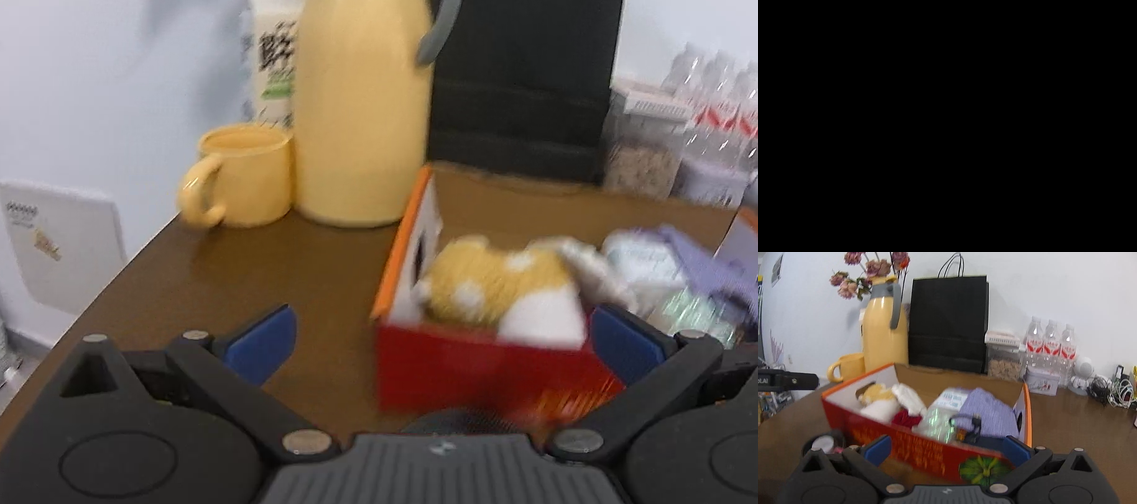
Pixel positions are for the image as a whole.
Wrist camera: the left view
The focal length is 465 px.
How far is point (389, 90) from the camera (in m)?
0.409
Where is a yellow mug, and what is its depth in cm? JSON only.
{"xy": [243, 185], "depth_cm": 40.5}
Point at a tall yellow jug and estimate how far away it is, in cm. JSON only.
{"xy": [366, 76], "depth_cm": 39.9}
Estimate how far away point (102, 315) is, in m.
0.271
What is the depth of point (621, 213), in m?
0.424
